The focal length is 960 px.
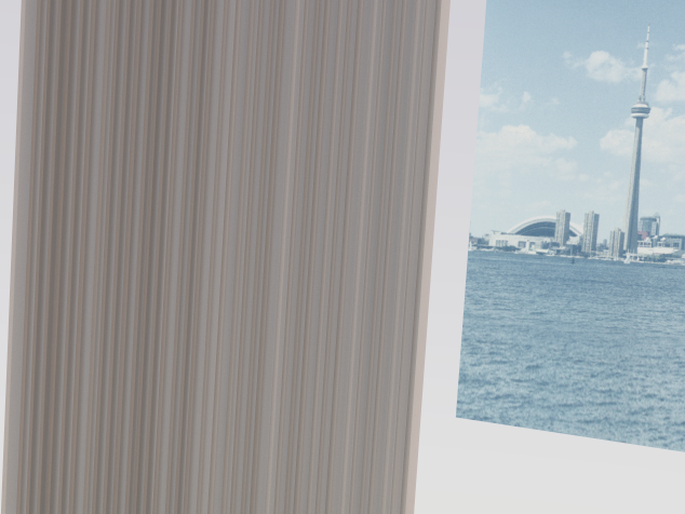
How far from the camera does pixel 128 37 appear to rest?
102 inches

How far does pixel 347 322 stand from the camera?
2.65 metres

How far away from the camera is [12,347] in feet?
8.57

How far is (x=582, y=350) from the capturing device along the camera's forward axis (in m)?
31.7

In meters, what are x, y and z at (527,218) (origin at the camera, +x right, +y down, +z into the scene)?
(6.36, -1.32, 32.70)

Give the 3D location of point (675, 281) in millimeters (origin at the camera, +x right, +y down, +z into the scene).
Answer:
(10719, 771, 30241)

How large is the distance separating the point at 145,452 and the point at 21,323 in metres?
0.48

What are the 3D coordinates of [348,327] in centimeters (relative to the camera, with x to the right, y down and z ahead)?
(2, 20, 265)

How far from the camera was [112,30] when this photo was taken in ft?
8.57

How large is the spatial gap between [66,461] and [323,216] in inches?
38.1

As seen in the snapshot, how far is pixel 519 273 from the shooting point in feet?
108

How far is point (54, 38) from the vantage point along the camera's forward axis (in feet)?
8.58

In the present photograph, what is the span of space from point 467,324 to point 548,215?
4799mm

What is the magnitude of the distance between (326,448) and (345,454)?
55mm

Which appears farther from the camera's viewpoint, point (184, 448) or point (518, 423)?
point (518, 423)

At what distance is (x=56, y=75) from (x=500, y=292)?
3123cm

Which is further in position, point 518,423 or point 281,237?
point 518,423

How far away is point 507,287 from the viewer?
108 ft

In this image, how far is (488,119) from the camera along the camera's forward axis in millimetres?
33462

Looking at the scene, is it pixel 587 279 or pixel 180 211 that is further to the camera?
pixel 587 279

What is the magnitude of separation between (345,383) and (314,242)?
403 mm
